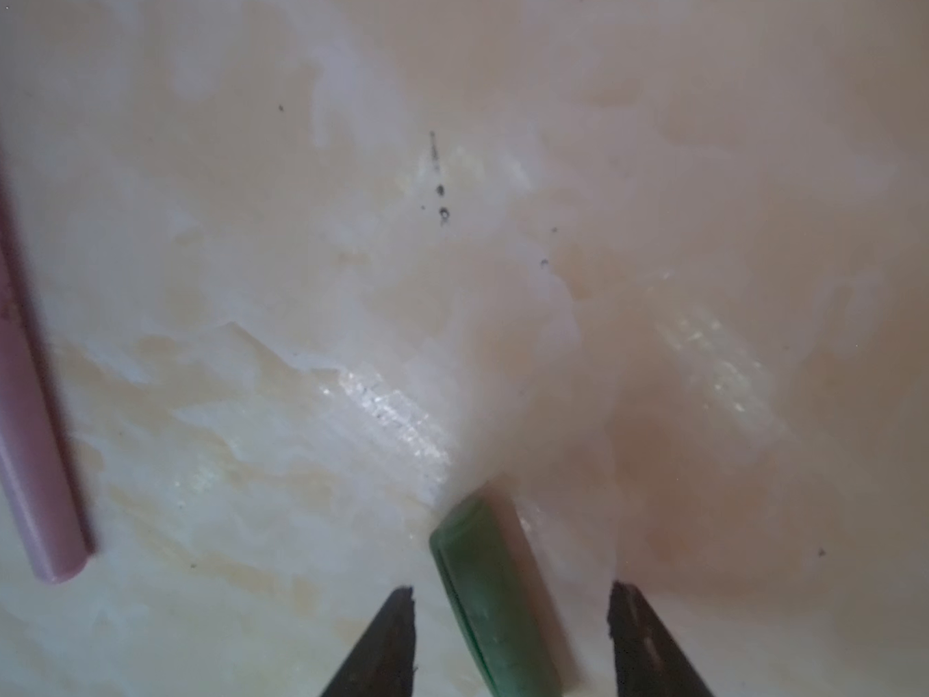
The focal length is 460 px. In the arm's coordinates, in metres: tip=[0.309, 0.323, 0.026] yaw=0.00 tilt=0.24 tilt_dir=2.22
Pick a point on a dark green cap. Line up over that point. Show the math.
Dark green cap: pixel (492, 619)
Spot straight below the gripper: (509, 594)
Gap right in the picture ≈ -0.003 m
Gap up in the picture ≈ -0.005 m
Picture right, in the arm's axes = (cos(yaw), sin(yaw)) = (cos(0.00), sin(0.00)) = (1.000, 0.000)
Picture up, in the arm's axes = (-sin(yaw), cos(yaw)) = (0.000, 1.000)
Move = gap right × picture right + gap up × picture up = -0.003 × (1.000, 0.000) + (-0.005) × (0.000, 1.000) = (-0.003, -0.005) m
New position = tip + move = (0.309, 0.323) + (-0.003, -0.005) = (0.306, 0.318) m
Distance to move = √((-0.003)² + (-0.005)²) = 0.006 m
Lined up to begin with (within 0.02 m)? 0.006 < 0.02, so yes
